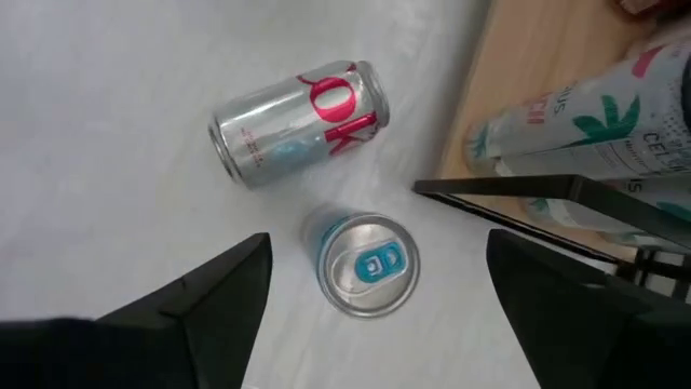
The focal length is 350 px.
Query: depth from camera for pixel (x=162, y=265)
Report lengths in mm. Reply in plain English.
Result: Relative to the camera, pixel (x=162, y=265) sits at a depth of 273 mm.
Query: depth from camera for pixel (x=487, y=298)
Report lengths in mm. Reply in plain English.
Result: Relative to the camera, pixel (x=487, y=298) sits at a depth of 326 mm.
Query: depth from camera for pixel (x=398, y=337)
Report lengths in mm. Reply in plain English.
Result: Relative to the camera, pixel (x=398, y=337) sits at a depth of 309 mm.
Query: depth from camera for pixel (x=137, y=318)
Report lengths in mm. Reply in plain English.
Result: Relative to the camera, pixel (x=137, y=318) sits at a depth of 56 mm.
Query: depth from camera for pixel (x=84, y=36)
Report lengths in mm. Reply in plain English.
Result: Relative to the camera, pixel (x=84, y=36) sits at a depth of 265 mm.
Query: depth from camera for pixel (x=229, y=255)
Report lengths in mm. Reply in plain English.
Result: Relative to the camera, pixel (x=229, y=255) sits at a depth of 85 mm.
